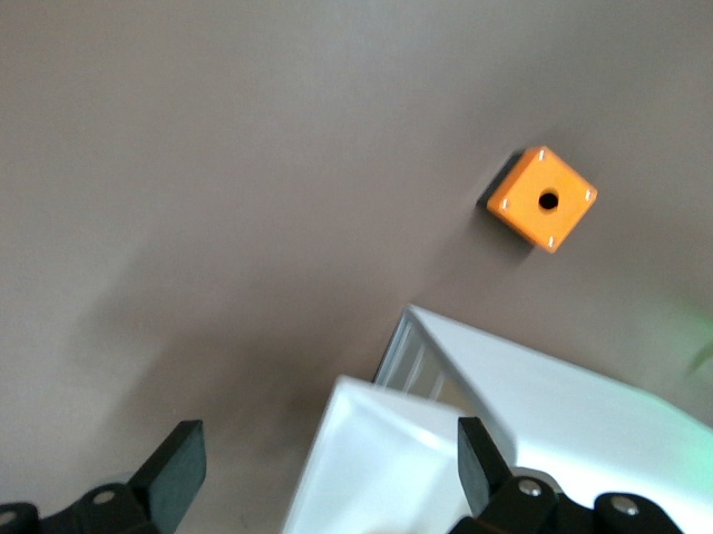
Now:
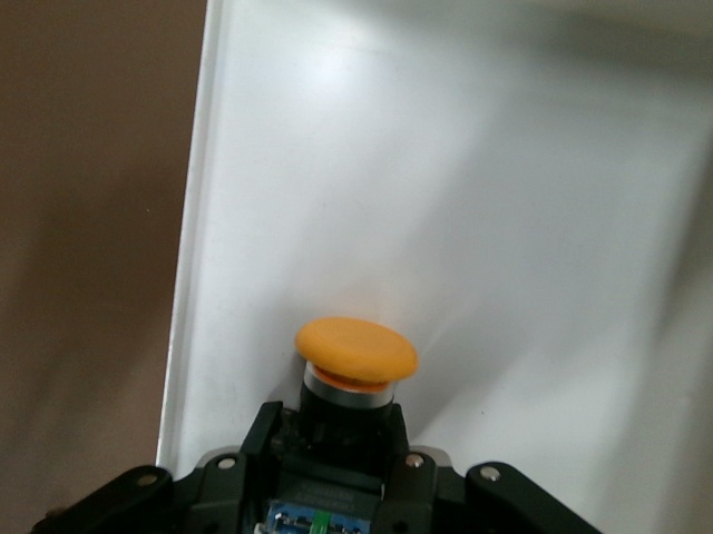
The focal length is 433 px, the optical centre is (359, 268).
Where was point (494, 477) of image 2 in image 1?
on the gripper
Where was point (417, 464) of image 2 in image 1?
on the gripper
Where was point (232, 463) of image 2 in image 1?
on the gripper
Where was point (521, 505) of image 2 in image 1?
on the gripper
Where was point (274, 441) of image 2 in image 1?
on the gripper
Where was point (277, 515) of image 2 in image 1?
out of view
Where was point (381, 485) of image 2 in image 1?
on the gripper
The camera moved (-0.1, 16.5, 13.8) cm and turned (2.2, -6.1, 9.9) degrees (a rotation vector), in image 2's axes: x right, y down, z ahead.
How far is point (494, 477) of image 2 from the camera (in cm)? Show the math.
In image 1: it moves with the camera, so can't triangulate
Depth by eye ≈ 10.5 cm
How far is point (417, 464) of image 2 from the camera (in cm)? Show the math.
In image 1: it moves with the camera, so can't triangulate
Depth by eye ≈ 11.4 cm
